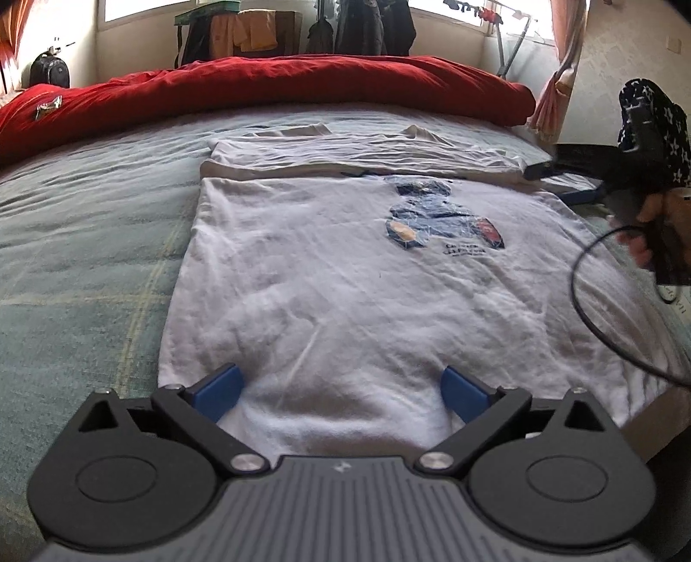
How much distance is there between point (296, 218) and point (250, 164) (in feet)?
0.403

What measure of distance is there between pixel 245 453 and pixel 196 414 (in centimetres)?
2.2

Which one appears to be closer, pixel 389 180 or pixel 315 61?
pixel 389 180

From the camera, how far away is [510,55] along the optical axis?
5.512 ft

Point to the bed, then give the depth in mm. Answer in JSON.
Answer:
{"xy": [87, 242], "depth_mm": 208}

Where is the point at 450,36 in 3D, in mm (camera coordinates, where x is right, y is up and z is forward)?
(877, 2044, 1882)

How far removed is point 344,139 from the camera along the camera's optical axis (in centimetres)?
39.4

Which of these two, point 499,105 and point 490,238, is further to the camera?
point 499,105

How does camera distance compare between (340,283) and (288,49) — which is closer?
(340,283)

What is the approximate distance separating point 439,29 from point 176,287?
2.790 m

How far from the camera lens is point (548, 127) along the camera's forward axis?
5.033ft

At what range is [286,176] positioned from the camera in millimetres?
302

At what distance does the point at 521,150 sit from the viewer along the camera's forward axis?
56.5cm

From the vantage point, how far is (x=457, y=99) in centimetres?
70.5

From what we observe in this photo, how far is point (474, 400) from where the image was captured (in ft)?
0.336

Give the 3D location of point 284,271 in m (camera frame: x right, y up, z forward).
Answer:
(-0.036, 0.011, 0.196)

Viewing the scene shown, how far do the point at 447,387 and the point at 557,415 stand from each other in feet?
0.208

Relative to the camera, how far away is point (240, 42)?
50.74 inches

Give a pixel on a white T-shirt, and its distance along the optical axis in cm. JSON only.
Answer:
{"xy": [346, 268], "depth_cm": 20.1}
